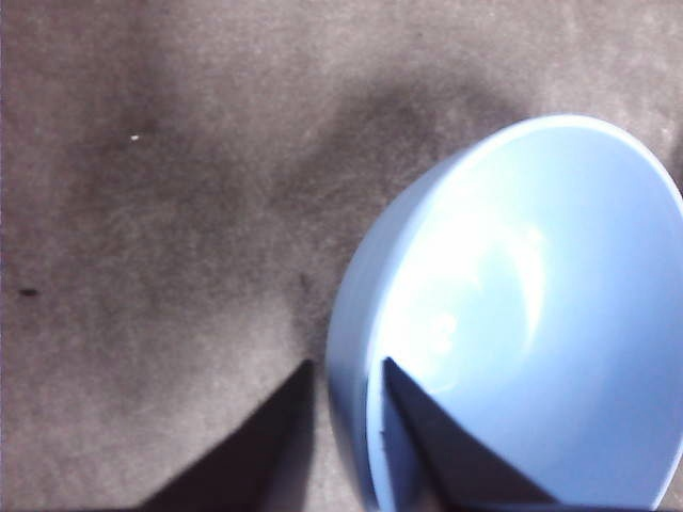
Tell me how far into the scene pixel 434,415 sits, measured from the camera. -> 9.1 centimeters
Tell me how far into the scene pixel 403,363 sits, measured from the camera. -> 15.7 centimeters
Tell me how far into the scene pixel 376,93 sits, measured from the camera. -> 16.3 centimeters
Tell me how far into the scene pixel 75,449 sits, measured from the camera. -> 12.8 centimeters
Tell me how far into the scene pixel 143,190 sits, measured from the camera. -> 13.2 centimeters
Tell me how far into the scene pixel 453,308 sits, measured from the camera. -> 16.5 centimeters
Distance of pixel 409,361 from the lens? -> 15.8 centimeters
